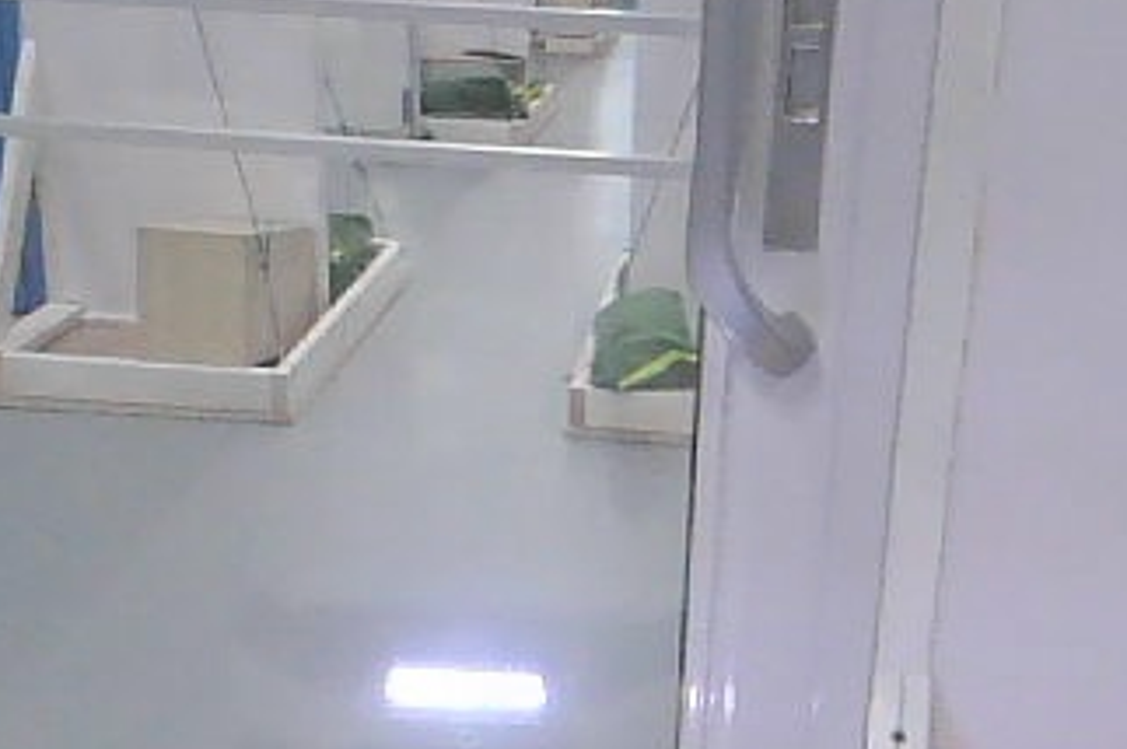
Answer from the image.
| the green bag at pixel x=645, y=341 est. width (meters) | 0.054 |
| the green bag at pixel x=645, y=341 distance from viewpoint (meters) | 0.957 |
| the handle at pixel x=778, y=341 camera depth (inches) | 35.3 |
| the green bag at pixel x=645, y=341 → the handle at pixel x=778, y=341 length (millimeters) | 92 |
